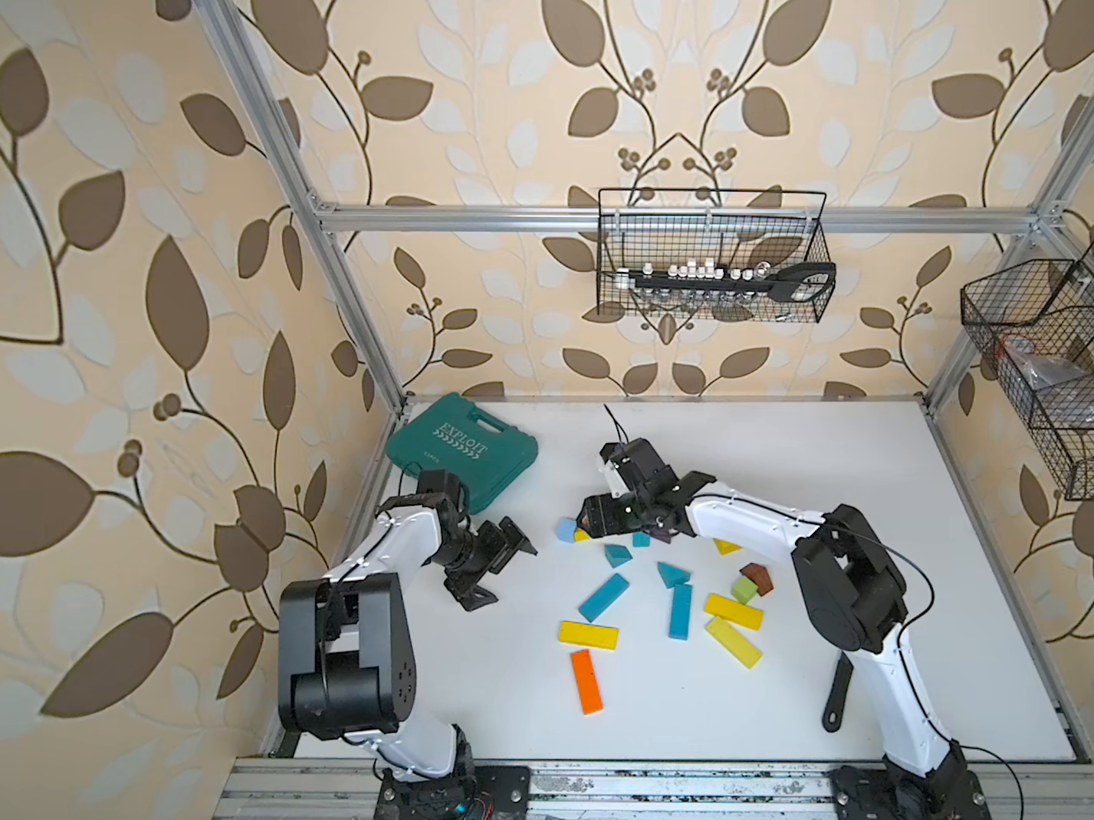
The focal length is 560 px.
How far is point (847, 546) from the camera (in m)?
0.612
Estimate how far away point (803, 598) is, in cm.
58.7
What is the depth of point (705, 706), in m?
0.831
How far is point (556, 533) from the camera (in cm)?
101.9
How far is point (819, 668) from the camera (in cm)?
87.0
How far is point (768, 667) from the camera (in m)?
0.865
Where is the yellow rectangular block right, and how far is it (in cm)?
(714, 605), 93.2 cm
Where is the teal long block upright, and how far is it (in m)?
(682, 601), 0.933 m
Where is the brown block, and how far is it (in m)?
(757, 574), 0.944 m
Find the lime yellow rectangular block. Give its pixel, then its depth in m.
(743, 649), 0.887 m
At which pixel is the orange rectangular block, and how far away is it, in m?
(586, 679), 0.846 m
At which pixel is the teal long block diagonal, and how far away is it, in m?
(609, 590), 0.949 m
